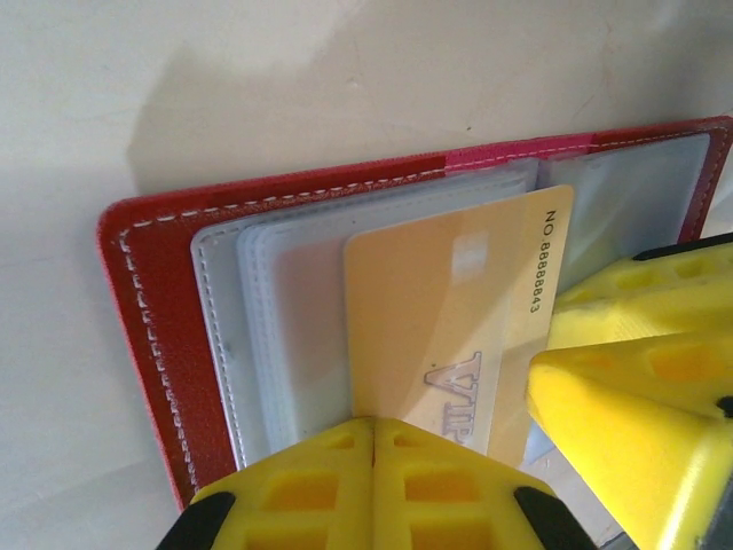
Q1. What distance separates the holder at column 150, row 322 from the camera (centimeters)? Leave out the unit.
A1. 6.7

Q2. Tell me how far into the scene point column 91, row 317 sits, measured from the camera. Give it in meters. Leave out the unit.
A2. 0.067

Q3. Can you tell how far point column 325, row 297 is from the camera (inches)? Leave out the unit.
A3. 3.0

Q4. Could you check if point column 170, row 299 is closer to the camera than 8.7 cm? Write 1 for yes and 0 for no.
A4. 1

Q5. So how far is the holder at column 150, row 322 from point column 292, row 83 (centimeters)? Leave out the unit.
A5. 4.2

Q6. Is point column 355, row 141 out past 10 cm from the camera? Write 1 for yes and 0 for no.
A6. 0

